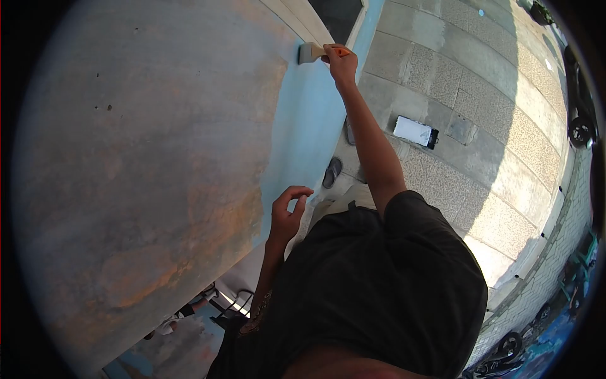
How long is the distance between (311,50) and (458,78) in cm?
127.9

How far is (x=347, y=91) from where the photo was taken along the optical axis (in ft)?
1.32

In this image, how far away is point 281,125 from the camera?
0.61 metres

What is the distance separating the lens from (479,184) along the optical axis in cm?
107.6

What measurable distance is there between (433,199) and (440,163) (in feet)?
0.94

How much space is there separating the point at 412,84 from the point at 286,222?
4.382 feet

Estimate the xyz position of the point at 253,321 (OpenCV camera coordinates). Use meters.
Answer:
(-0.083, 0.202, 0.234)

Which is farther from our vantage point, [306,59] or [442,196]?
[442,196]

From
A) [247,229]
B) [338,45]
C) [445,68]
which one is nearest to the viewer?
[338,45]

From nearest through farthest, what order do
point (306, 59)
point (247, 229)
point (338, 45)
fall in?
1. point (338, 45)
2. point (306, 59)
3. point (247, 229)

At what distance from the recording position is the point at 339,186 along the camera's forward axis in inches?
59.54

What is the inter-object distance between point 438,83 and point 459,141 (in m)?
0.45

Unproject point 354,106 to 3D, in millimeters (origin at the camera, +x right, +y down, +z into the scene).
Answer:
(106, -188, 411)

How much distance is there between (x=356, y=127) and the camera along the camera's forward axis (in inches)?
16.78

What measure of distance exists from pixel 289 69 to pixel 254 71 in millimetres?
151

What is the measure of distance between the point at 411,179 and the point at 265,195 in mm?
1099

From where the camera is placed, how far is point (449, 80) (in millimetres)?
976

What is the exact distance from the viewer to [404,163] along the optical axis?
4.211 feet

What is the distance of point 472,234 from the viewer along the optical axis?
1176 millimetres

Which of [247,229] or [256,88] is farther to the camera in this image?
[247,229]

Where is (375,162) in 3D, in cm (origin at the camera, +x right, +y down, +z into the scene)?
(14.7, -5.6, 40.8)

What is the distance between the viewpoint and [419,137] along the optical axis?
3.828ft

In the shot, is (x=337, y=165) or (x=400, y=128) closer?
(x=400, y=128)
